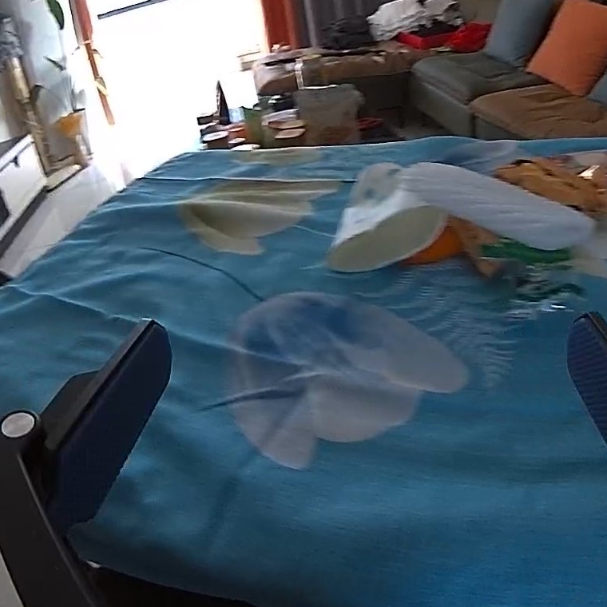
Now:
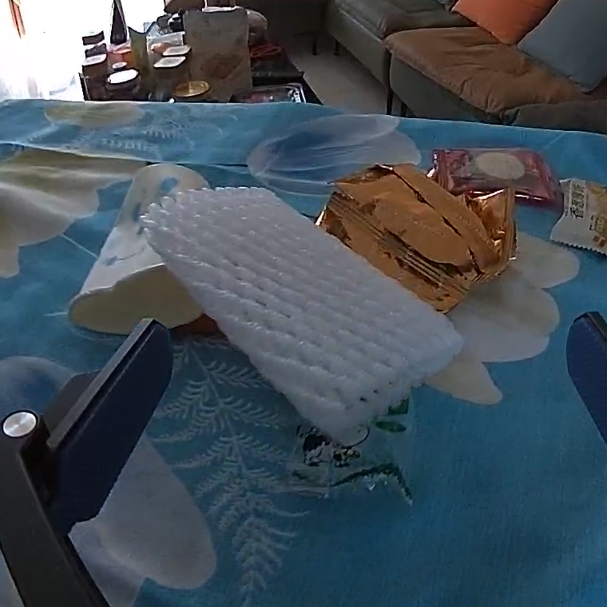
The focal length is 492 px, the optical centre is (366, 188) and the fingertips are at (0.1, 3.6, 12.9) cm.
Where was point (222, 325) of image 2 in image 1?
[475, 221]
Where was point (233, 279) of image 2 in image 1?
[479, 198]
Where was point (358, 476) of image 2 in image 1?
[551, 293]
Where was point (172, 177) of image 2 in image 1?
[394, 169]
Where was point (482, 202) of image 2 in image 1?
[587, 175]
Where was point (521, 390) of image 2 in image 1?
out of view
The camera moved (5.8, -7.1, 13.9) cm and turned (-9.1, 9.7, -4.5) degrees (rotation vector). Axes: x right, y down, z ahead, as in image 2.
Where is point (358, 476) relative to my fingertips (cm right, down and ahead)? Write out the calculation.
Same point in image 1: (551, 293)
Lens distortion: too large to triangulate
Estimated depth ~ 14.2 cm
Right of the camera ~ -0.3 cm
Down from the camera ~ 9.5 cm
From the fingertips = (right, down, depth) - fingertips = (-0.3, 9.5, 14.2) - (0.1, 3.6, 12.9) = (-0.4, 5.9, 1.3) cm
Would closing now pinch that exact spot? no
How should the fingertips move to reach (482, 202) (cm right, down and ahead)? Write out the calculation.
Same point in image 1: (587, 175)
Lens distortion: large, but it has little effect on this depth
With the camera's turn undone = (587, 175) rotated by (9.1, -9.7, 4.5) degrees = (499, 112)
Parallax in y = 112 - 202 = -90 px
Pixels from centre = 112 - 188 = -76 px
Depth = (focal length * move down - pixels from centre * move ahead) / parallax = (492 * (-7.1) - (-76) * 13.9) / (-90) = (-3493.2 - (-1056.4)) / (-90) = -2436.8 / (-90) = 27.1 cm
Right of the camera = (x - centre x) * depth / focal length = (482 - 366) * 27.1 / 492 = 6.4 cm
Down from the camera = (y - centre y) * depth / focal length = (202 - 188) * 27.1 / 492 = 0.8 cm
From the fingertips = (right, down, depth) - fingertips = (6.4, 0.8, 27.1) - (0.1, 3.6, 12.9) = (6.3, -2.8, 14.2) cm
Would closing now pinch that exact spot? no
